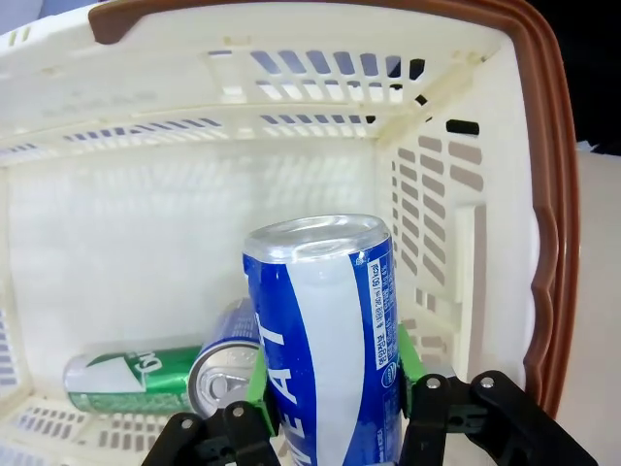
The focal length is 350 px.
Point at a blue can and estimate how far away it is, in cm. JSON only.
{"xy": [325, 331], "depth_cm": 10.1}
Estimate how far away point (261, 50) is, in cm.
12.0
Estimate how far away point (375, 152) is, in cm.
27.6
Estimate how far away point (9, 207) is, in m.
0.245
